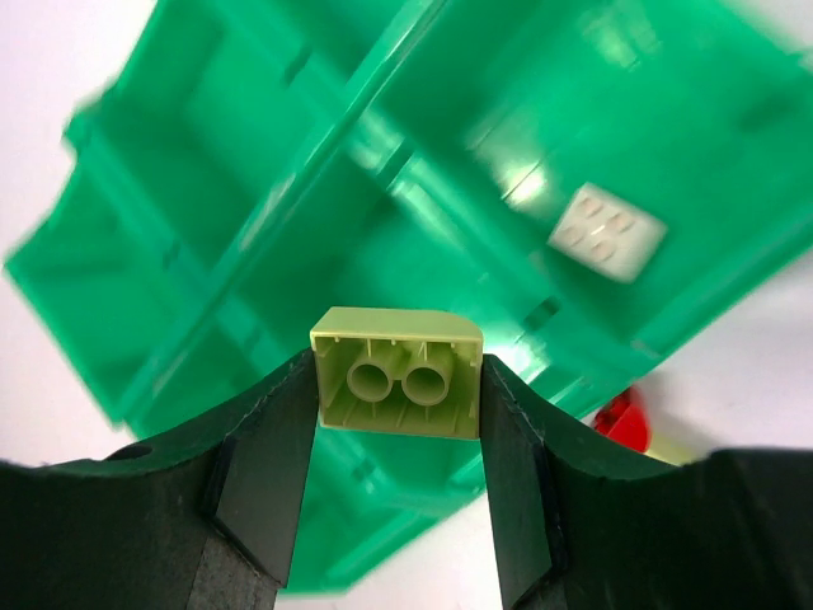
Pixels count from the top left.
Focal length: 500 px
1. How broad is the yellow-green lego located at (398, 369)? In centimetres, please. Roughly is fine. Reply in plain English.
The breadth of the yellow-green lego located at (398, 369) is about 4 cm.
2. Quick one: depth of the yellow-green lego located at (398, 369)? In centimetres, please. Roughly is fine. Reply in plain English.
The yellow-green lego located at (398, 369) is at a depth of 14 cm.
